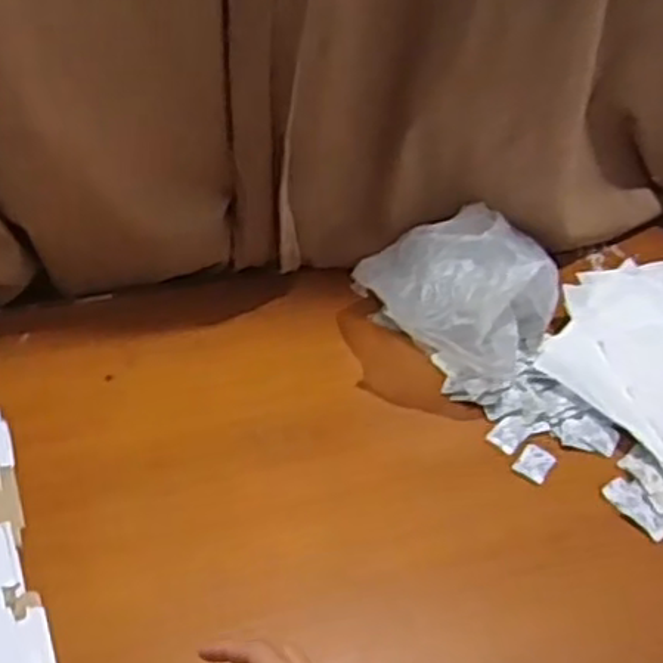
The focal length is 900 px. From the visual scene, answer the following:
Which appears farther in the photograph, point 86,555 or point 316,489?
point 316,489

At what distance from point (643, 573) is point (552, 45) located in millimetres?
453

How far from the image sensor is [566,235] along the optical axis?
3.502 feet

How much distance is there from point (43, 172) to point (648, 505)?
0.62 meters

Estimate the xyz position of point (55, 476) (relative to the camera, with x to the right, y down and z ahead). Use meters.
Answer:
(-0.255, 0.134, 0.809)

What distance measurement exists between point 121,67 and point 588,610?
58.9 centimetres

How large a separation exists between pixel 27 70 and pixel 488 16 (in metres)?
0.39

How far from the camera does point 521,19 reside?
0.79 m

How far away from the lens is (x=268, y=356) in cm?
94.4

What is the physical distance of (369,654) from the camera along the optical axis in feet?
2.37

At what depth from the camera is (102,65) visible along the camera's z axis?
73.1cm

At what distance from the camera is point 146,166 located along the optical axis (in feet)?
2.63

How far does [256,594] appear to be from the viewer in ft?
2.51

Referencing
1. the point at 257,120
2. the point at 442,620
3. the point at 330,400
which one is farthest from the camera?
the point at 330,400

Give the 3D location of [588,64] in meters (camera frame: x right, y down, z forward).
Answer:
(0.219, -0.229, 0.822)

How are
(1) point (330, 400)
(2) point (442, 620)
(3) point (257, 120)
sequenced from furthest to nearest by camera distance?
(1) point (330, 400), (3) point (257, 120), (2) point (442, 620)

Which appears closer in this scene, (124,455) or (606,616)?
(606,616)

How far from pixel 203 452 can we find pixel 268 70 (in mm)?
356

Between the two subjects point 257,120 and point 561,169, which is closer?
point 257,120

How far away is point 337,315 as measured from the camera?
0.99 m

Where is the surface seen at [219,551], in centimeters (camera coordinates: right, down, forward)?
(-10.1, 19.7, 79.5)

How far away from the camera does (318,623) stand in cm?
74.4

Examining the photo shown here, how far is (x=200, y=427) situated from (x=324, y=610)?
22.5 centimetres
